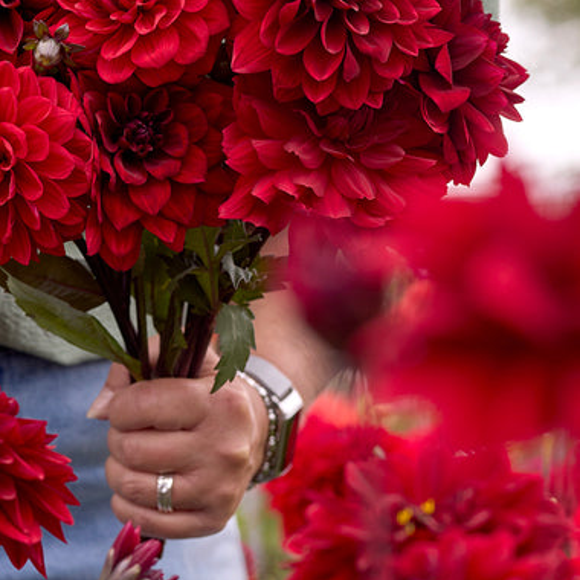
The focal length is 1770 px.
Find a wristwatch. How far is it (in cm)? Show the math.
Location: (277, 415)
Opposite edges: (269, 360), (280, 475)
Size in pixels = √((280 − 269)² + (475 − 360)²) = 116 px
Physical size ≈ 6.2 cm
Distance = focal length × physical size ÷ size in pixels = 1770 × 6.2 ÷ 116 = 94.6 cm
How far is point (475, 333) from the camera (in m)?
0.45
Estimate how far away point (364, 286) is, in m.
0.51
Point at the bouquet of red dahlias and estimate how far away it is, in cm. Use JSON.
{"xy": [197, 81], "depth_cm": 71.4}
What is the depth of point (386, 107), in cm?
69.8
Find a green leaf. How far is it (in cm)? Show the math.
Location: (70, 324)
Opposite edges: (6, 281), (141, 371)
Size in pixels = √((141 − 6)² + (371 − 281)²) = 162 px
Physical size ≈ 7.1 cm
Distance = focal length × physical size ÷ size in pixels = 1770 × 7.1 ÷ 162 = 77.6 cm
